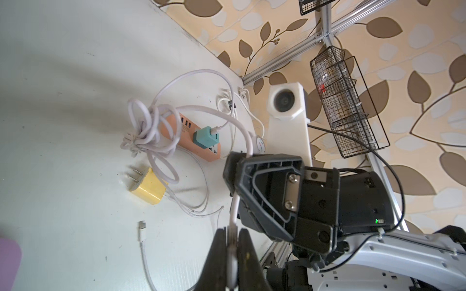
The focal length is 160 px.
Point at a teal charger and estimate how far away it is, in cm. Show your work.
Position in the image: (205, 137)
Opposite edges: (201, 128), (209, 146)
Apparent size = √((209 − 201)² + (146 − 128)²) = 20 px
True size ≈ 4.1 cm
Depth = focal length × true size ÷ apparent size = 160 × 4.1 ÷ 20 = 32.8 cm
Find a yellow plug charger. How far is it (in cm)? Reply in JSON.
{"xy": [148, 186], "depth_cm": 25.1}
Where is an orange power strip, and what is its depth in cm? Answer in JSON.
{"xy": [214, 156], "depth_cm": 41.2}
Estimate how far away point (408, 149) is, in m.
0.563
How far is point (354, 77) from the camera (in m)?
0.643
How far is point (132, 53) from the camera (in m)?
0.327
